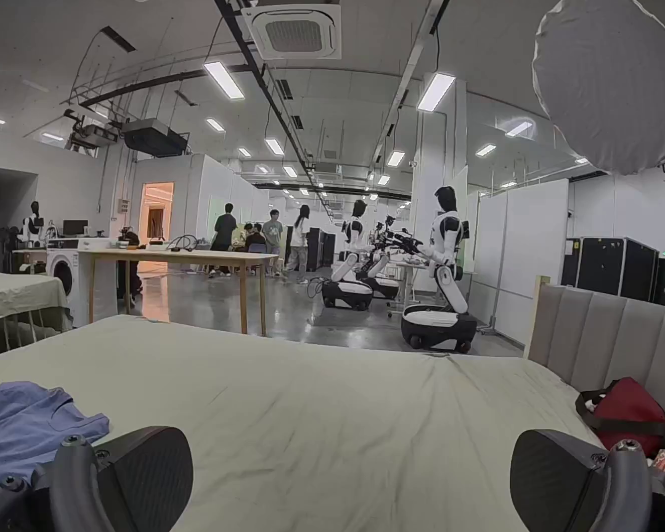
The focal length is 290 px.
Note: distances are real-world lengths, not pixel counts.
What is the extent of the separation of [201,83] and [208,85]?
0.189 meters

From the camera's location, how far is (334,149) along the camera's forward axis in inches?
320.12

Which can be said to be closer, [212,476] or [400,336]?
[212,476]

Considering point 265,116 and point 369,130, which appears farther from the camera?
point 369,130

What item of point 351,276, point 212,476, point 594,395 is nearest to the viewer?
point 212,476

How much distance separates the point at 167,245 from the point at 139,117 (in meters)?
6.267

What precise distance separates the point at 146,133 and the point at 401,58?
5.729 metres

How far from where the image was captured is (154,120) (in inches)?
204.03

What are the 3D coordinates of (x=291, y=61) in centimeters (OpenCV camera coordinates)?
(-98.7, -463.6, 540.3)

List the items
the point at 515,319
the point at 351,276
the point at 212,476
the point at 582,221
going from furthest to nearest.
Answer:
the point at 582,221 > the point at 351,276 > the point at 515,319 > the point at 212,476

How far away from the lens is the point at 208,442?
0.447 m

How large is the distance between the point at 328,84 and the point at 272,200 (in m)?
3.445

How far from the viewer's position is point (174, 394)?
0.604 metres

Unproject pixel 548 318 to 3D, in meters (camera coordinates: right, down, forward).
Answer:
(0.863, 0.191, 0.909)

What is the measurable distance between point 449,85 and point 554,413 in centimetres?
428.0

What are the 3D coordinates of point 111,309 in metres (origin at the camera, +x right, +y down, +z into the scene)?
(-2.310, 0.386, 2.387)

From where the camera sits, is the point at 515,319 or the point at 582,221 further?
the point at 582,221

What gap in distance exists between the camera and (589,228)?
5260 millimetres

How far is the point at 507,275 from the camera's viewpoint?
2.913 m

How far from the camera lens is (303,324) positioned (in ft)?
10.143

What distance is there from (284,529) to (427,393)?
57.2 cm

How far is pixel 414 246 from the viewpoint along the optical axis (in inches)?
93.52

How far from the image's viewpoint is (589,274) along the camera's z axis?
2973 mm
